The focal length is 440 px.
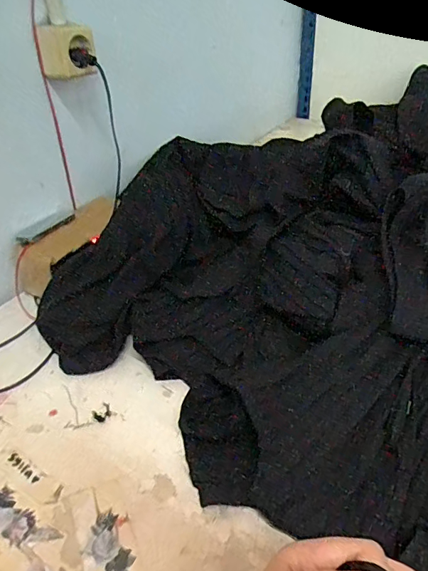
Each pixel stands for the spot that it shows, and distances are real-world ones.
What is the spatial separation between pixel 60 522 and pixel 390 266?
43.0 cm

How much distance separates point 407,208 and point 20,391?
51.9cm

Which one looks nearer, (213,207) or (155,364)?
(155,364)

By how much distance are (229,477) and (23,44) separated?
53.0 centimetres

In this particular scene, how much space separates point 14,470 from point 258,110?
2.974ft

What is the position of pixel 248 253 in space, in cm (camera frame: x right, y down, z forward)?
(4.5, -4.2, 57.4)

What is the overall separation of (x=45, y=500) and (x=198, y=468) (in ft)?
0.473

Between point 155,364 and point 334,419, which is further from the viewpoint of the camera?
point 155,364

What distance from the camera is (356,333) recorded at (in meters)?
0.460

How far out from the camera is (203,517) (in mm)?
386

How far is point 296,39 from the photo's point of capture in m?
1.049

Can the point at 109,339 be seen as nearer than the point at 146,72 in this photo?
Yes

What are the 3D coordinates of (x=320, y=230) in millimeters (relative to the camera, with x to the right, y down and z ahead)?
(140, -72, 574)

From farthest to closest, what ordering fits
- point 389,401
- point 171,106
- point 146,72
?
point 171,106, point 146,72, point 389,401

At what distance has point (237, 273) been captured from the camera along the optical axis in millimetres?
556

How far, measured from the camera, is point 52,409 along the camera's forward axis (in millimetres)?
483

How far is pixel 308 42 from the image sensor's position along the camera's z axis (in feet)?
3.561

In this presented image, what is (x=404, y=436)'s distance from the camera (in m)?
0.385

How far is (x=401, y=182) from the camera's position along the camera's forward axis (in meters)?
0.571

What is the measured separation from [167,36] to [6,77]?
13.08 inches

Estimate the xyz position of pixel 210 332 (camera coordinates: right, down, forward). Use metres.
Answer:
(-0.004, 0.055, 0.505)

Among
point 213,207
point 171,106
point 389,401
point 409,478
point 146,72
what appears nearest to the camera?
point 409,478

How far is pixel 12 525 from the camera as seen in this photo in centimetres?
38.9
